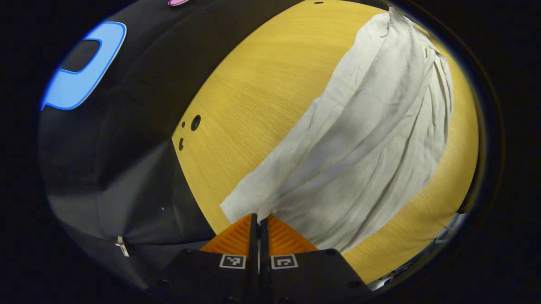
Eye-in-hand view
Would you say the wooden table at (260,86) or the spot at pixel (351,196) is farther from the camera? -> the wooden table at (260,86)
Would you say the spot at pixel (249,149) or the spot at pixel (174,187) is farther from the camera? -> the spot at pixel (174,187)
Would you say the spot at pixel (158,149) or the spot at pixel (286,251) is farther from the camera? -> the spot at pixel (158,149)
Would you say the spot at pixel (172,80) or the spot at pixel (262,155) is farther from the camera? -> the spot at pixel (172,80)
Can you estimate how far the spot at pixel (249,149) is from the spot at pixel (174,187), in centimeters? -> roughly 44.6 centimetres
